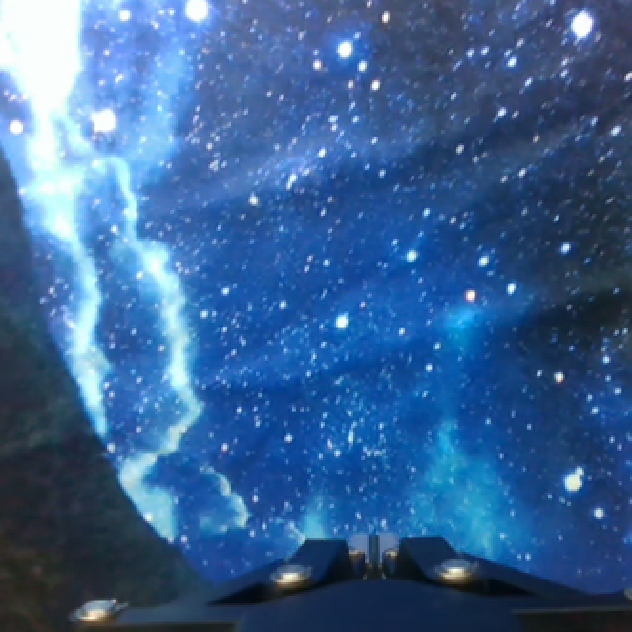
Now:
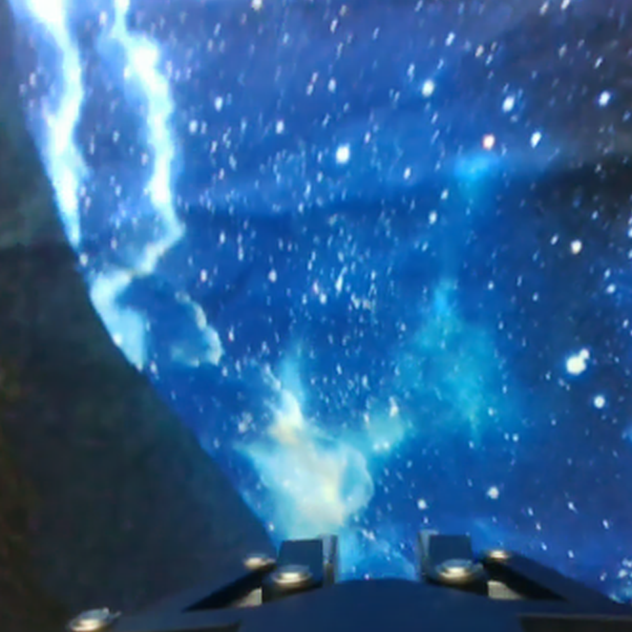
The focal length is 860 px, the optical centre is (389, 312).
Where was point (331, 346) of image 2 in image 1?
[349, 495]
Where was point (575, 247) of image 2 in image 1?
[558, 378]
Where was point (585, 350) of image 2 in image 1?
[579, 468]
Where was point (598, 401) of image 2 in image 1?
[598, 513]
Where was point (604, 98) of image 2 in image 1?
[565, 247]
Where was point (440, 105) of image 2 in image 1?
[424, 270]
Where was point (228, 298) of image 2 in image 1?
[249, 464]
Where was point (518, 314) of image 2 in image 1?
[515, 443]
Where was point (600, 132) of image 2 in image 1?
[566, 277]
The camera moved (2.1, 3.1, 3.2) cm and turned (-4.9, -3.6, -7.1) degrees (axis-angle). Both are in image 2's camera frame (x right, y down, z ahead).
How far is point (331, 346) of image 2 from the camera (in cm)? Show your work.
Same point in image 1: (349, 495)
Lens distortion: small
Without the rotation = (349, 495) rotated by (4.9, 3.6, 7.1) degrees = (386, 416)
Shift in y = 416 − 346 = 70 px
Pixels from centre = 416 − 312 = 104 px
Depth = (focal length × move down − pixels from centre × move ahead) ÷ shift = (860 × 3.1 − 104 × 3.2) ÷ 70 = (2666 − 332.8) ÷ 70 = 2333.2 ÷ 70 = 33.3 cm
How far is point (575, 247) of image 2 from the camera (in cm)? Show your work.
Same point in image 1: (558, 378)
Lens distortion: small
Without the rotation = (558, 378) rotated by (4.9, 3.6, 7.1) degrees = (609, 329)
Shift in y = 329 − 247 = 82 px
Pixels from centre = 329 − 312 = 17 px
Depth = (focal length × move down − pixels from centre × move ahead) ÷ shift = (860 × 3.1 − 17 × 3.2) ÷ 82 = (2666 − 54.4) ÷ 82 = 2611.6 ÷ 82 = 31.8 cm
